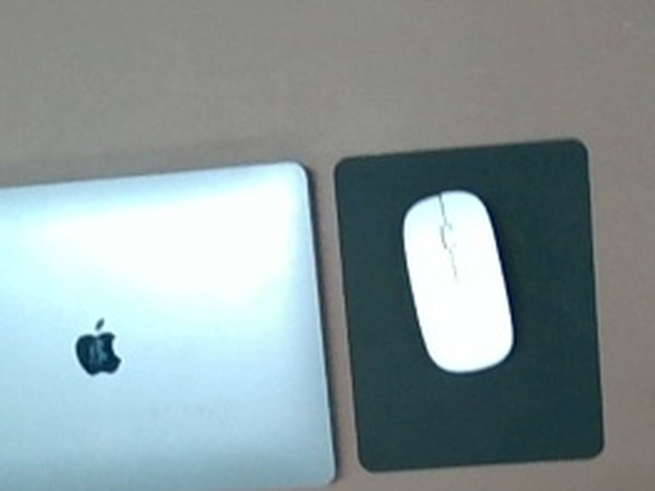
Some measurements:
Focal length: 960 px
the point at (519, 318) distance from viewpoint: 61.7 cm.
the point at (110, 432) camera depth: 65.9 cm.
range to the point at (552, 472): 61.2 cm.
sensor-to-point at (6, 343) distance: 67.1 cm.
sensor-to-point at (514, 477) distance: 61.6 cm.
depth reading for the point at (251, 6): 65.1 cm.
